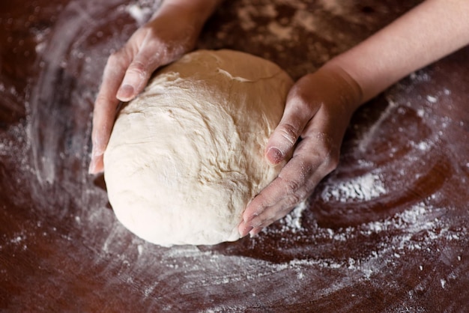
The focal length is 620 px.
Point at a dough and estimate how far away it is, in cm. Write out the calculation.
Position in the image: (195, 147)
Edges: (138, 234), (254, 56)
Span in pixels = √((254 - 138)² + (234 - 56)²) = 212 px
Real span ≈ 20.0 cm
Distance = focal length · real span / span in pixels = 620 · 20.0 / 212 = 58.5 cm
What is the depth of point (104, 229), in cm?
66.1
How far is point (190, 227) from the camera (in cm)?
57.8
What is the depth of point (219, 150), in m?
0.580
